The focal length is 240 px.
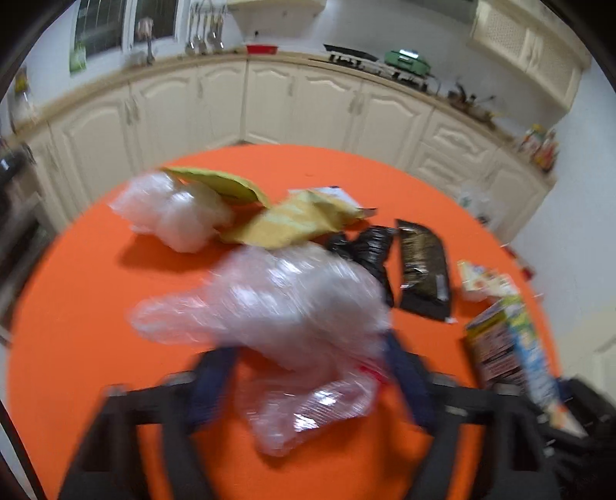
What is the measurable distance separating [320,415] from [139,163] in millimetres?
1215

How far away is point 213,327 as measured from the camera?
0.09 metres

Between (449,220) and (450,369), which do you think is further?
(449,220)

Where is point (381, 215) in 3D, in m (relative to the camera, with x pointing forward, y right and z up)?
(0.288, 0.093, 0.057)

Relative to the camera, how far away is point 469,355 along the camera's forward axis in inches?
7.33

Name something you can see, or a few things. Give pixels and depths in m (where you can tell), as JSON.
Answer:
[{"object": "yellow wrapper", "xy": [297, 219]}, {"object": "carton", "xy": [508, 346]}, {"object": "crumpled clear plastic bag", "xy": [293, 308]}, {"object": "round orange table", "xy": [77, 346]}, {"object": "white plastic bag", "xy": [173, 212], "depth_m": 0.171}]

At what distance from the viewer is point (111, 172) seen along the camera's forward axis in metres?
0.74

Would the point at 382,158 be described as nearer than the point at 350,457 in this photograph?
No

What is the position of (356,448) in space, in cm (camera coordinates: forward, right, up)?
(12.9, 3.5, -13.2)

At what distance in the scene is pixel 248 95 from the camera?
1226mm

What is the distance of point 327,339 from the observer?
0.09m

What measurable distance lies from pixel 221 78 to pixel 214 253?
1267mm

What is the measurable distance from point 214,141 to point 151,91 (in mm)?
555

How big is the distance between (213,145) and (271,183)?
1.22 meters

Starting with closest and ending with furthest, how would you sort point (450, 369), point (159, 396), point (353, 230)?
point (159, 396) < point (450, 369) < point (353, 230)

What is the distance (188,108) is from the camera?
91.2 cm

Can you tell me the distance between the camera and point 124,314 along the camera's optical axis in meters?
0.16

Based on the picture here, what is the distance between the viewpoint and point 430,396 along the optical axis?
6.2 centimetres
